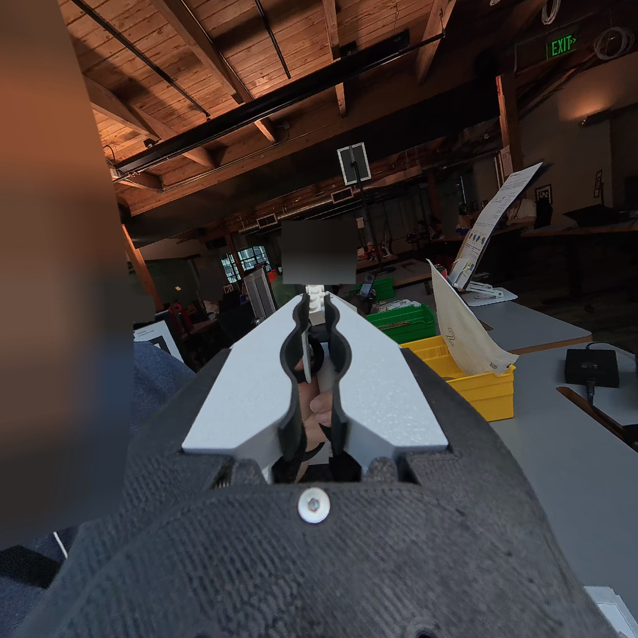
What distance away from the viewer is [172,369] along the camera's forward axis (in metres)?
0.42

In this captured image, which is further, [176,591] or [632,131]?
[632,131]

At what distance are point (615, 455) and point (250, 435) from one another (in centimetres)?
52.9

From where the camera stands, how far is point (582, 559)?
0.27m

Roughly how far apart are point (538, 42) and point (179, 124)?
5320 mm

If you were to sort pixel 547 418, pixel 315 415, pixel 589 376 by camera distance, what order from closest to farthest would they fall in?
pixel 315 415, pixel 547 418, pixel 589 376

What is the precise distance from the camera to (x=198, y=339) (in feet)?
10.02

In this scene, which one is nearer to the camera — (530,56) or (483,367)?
(483,367)

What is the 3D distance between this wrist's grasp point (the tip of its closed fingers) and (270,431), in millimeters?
95

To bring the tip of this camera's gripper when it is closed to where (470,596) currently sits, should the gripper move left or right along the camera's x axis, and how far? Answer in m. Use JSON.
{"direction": "right", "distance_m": 0.024}

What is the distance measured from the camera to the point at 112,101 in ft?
9.65

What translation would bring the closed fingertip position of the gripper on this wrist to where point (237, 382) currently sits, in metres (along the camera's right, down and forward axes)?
(-0.023, 0.032, -0.071)

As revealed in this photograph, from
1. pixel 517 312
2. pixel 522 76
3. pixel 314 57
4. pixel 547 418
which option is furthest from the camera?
pixel 522 76

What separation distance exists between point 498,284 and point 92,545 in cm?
452.3

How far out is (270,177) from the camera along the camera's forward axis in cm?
492.3

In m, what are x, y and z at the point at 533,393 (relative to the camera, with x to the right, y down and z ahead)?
(0.413, 0.143, 0.515)

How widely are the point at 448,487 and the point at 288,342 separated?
0.208ft

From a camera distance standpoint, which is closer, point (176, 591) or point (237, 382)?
point (176, 591)

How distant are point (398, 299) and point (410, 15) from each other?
12.833 feet

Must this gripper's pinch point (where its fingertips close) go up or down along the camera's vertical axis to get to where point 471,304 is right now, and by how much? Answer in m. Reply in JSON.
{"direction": "up", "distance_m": 0.047}

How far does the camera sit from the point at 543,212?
391.6 centimetres

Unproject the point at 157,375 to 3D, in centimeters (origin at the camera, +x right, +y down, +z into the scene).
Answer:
(-23.3, 8.2, 38.5)

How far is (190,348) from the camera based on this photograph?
3013 mm

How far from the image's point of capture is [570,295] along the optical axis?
2683 millimetres

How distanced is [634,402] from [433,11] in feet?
15.44

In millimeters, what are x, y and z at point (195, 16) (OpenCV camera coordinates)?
(-1127, -2758, 2437)

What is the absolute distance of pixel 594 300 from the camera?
2.41m
